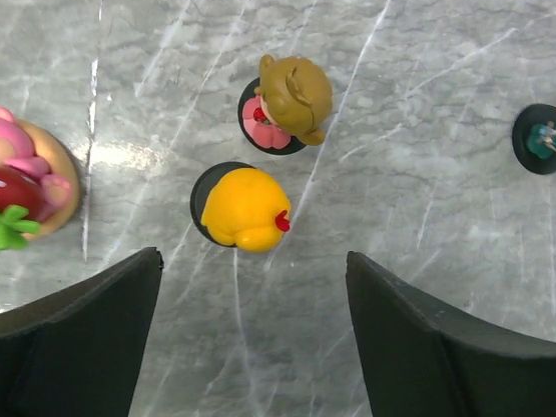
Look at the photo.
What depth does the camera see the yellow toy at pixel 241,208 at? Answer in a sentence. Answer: It's roughly 16.1cm from the lens.
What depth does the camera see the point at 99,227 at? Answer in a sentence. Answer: It's roughly 20.4cm from the lens.
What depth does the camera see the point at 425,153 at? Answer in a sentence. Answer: It's roughly 24.3cm from the lens.
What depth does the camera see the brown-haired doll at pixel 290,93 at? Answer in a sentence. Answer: It's roughly 16.9cm from the lens.
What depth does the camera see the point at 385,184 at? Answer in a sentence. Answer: It's roughly 23.6cm from the lens.
